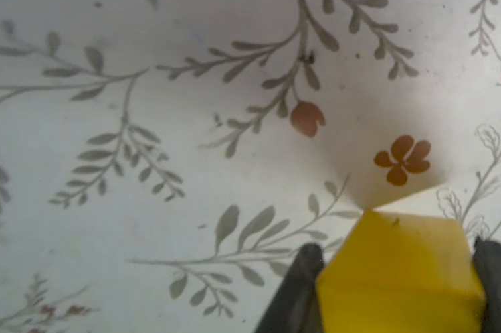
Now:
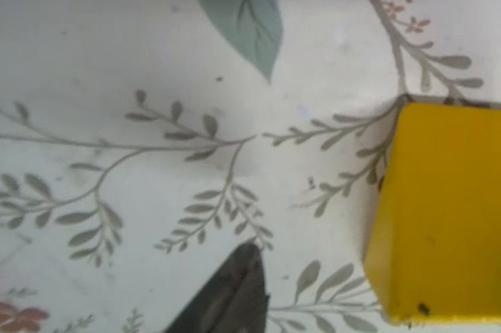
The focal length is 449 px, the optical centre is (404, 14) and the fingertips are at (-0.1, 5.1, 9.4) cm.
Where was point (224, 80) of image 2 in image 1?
[104, 5]
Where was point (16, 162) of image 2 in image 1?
out of view
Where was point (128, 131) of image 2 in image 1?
out of view
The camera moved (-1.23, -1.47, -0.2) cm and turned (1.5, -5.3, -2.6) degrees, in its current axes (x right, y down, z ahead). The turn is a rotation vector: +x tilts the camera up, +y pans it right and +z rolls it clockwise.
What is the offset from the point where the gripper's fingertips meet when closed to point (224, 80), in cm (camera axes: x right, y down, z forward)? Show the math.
Same point in image 1: (104, 5)
Lens distortion: small
Without the rotation = (104, 5) rotated by (-1.5, 5.3, 2.6) degrees = (161, 5)
Parallax in y = 5 − 80 = -75 px
Pixels from centre = 5 − 14 = -9 px
Depth = (focal length × move down − pixels from centre × move ahead) ÷ parallax = (449 × (-1.47) − (-9) × (-0.2)) ÷ (-75) = (-660.03 − 1.8) ÷ (-75) = -661.83 ÷ (-75) = 8.8 cm
Right of the camera = (x − centre x) × depth ÷ focal length = (224 − 404) × 8.8 ÷ 449 = -3.5 cm
Down from the camera = (y − centre y) × depth ÷ focal length = (80 − 14) × 8.8 ÷ 449 = 1.3 cm
Offset = (right, down, depth) − fingertips = (-3.5, 1.3, 8.8) − (-0.1, 5.1, 9.4) = (-3.4, -3.8, -0.6) cm
Between the fingers? no
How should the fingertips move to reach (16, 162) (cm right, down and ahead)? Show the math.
Same point in image 1: out of view, so can't triangulate
Depth ≈ 9.7 cm
Right of the camera ≈ -8.4 cm
Down from the camera ≈ 3.0 cm
Offset = (right, down, depth) − fingertips = (-8.4, 3.0, 9.7) − (-0.1, 5.1, 9.4) = (-8.3, -2.1, 0.3) cm
Between the fingers? no
